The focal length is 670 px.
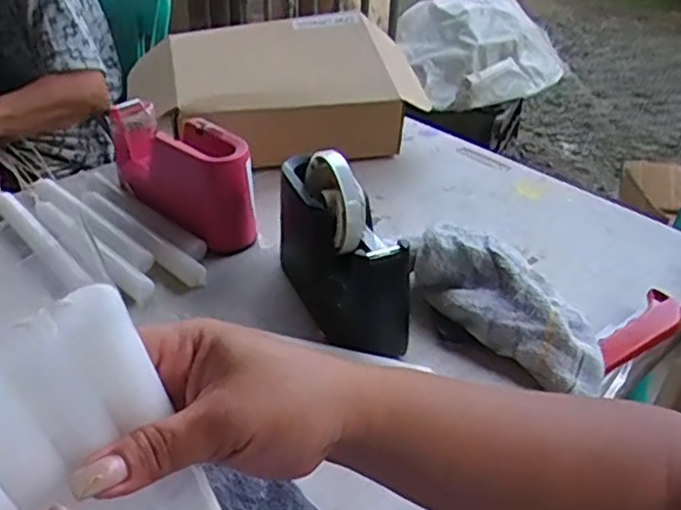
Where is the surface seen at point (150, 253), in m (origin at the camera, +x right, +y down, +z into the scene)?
(-0.180, -0.001, 0.638)

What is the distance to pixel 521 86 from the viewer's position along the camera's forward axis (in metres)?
2.289

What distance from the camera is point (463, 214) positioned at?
0.740 m

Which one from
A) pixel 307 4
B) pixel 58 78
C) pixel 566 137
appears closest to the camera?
pixel 58 78

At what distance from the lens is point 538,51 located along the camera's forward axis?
239.0 cm

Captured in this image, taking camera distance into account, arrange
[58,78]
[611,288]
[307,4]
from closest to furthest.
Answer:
[611,288], [58,78], [307,4]

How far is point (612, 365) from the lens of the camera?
1.734ft

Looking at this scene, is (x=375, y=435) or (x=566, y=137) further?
(x=566, y=137)

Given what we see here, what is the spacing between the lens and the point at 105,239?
65.0cm

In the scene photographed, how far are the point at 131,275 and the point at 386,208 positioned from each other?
11.26 inches

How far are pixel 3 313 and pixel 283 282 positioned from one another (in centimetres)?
24.1

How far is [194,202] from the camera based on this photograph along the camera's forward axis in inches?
25.45

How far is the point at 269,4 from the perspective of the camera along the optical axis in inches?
87.74

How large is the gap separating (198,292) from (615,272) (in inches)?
16.11

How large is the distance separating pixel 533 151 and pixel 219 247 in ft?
7.381

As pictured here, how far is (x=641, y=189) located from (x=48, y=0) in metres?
1.514

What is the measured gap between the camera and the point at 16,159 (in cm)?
119.2

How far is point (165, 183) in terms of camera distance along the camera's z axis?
67.2cm

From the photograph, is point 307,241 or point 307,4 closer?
point 307,241

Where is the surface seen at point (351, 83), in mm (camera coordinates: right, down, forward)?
(14, -218, 854)

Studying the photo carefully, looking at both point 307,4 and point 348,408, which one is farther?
point 307,4

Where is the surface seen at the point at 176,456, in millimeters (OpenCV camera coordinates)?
(-61, 75, 252)

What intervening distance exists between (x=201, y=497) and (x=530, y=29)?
242.8 centimetres
